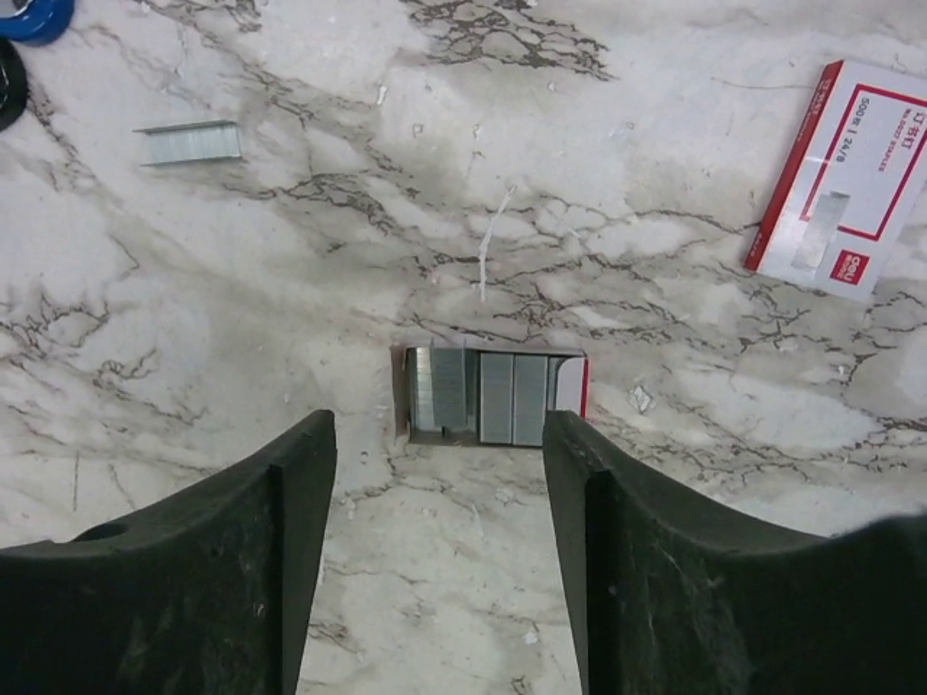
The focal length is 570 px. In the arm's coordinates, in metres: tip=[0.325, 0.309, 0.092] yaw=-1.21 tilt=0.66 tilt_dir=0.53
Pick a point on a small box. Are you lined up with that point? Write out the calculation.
Small box: pixel (855, 173)
Spot straight below the gripper: (467, 357)
Error right in the picture ~ 0.124 m
Error up in the picture ~ 0.066 m
Picture right, in the arm's axes = (cos(yaw), sin(yaw)) = (cos(-1.21), sin(-1.21)) = (0.353, -0.936)
Picture up, in the arm's axes = (-sin(yaw), cos(yaw)) = (0.936, 0.353)
Move = error right * picture right + error up * picture up = 0.124 * (0.353, -0.936) + 0.066 * (0.936, 0.353) = (0.106, -0.093) m
Target = tip + move = (0.325, 0.309) + (0.106, -0.093) = (0.431, 0.216) m
Distance to move = sqrt(0.106**2 + (-0.093)**2) = 0.141 m
Lined up (within 0.02 m)? 0.141 >= 0.02, so no
